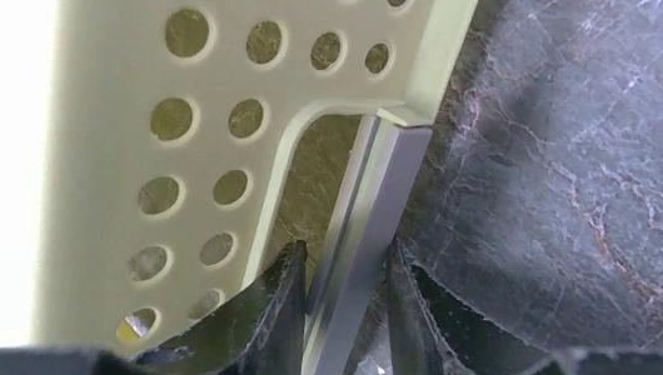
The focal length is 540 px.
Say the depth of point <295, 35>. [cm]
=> I'd estimate 10.2 centimeters.
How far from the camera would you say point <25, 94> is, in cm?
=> Point <25, 94> sits about 8.8 centimeters away.
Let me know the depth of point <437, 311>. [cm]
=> Maybe 9.3 centimeters.
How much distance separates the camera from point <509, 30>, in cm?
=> It's roughly 12.6 centimeters from the lens.
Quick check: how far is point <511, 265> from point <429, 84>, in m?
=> Around 0.049 meters.
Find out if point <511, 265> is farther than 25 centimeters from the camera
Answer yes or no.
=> no
